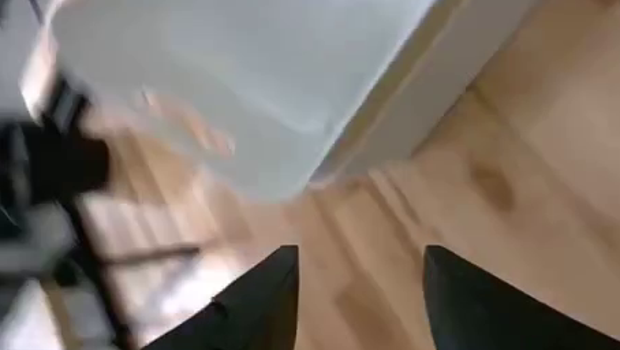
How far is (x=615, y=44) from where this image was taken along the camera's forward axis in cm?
21.4

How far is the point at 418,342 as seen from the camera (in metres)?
0.29

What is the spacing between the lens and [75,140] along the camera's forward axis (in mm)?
533

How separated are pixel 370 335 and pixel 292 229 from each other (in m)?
0.10

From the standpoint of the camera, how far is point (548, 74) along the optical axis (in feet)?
0.77

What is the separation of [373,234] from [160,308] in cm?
31.5

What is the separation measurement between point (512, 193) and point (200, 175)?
298mm

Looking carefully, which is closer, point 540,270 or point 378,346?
point 540,270

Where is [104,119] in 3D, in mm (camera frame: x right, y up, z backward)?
(-258, 69, -568)

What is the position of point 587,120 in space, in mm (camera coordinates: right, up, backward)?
(144, 28, -223)

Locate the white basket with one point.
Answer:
(283, 36)

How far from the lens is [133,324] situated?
1.826ft

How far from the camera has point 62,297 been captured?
345 millimetres

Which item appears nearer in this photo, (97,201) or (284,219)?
(284,219)

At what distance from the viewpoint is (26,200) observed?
49.7 centimetres

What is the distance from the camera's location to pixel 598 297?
0.732 ft

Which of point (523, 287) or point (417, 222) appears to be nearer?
point (523, 287)

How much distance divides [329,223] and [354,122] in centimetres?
17.1
